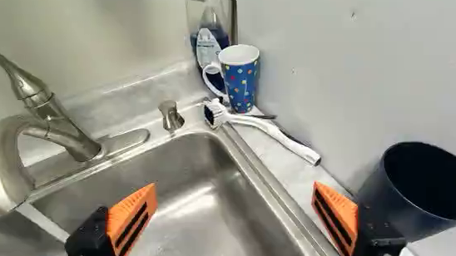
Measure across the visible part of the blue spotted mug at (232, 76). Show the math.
True span ≈ 12.6 cm
Edge pixels: (202, 73), (256, 80)
Apparent span = sqrt((256 - 202)^2 + (80 - 73)^2) = 54 px
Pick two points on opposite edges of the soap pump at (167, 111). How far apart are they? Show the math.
True span ≈ 7.5 cm
Edge pixels: (163, 101), (177, 130)
Apparent span = sqrt((177 - 163)^2 + (130 - 101)^2) = 32 px
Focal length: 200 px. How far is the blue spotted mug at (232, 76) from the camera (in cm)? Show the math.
Depth = focal length * true span / apparent span = 200 * 12.6 / 54 = 46.7 cm
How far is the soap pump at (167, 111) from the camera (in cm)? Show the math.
Depth = focal length * true span / apparent span = 200 * 7.5 / 32 = 46.9 cm
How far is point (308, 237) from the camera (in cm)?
31.4
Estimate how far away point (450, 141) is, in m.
0.199
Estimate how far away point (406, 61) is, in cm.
20.7
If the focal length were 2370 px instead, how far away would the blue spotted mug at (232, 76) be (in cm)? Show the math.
Depth = focal length * true span / apparent span = 2370 * 12.6 / 54 = 553.0 cm
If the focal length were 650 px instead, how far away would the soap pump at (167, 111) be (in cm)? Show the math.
Depth = focal length * true span / apparent span = 650 * 7.5 / 32 = 152.3 cm
